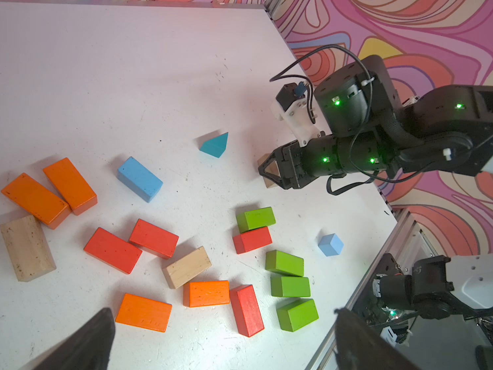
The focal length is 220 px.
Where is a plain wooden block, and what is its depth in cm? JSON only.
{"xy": [23, 234], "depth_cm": 23.4}
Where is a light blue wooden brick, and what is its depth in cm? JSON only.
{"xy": [137, 178], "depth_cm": 31.5}
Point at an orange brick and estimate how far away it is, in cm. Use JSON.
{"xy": [25, 192], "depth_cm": 24.8}
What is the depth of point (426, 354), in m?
0.489
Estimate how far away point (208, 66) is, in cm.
48.4
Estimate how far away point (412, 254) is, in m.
0.590
